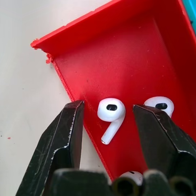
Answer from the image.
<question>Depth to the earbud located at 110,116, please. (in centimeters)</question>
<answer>About 10.0 cm.</answer>
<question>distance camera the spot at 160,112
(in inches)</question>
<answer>About 3.2 in.</answer>
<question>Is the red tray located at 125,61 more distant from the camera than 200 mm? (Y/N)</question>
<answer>N.</answer>
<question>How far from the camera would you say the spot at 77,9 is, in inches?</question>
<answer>About 4.1 in.</answer>
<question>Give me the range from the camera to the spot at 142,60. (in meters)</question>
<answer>About 0.107 m.</answer>
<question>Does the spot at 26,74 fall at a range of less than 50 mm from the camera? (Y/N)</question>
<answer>N.</answer>
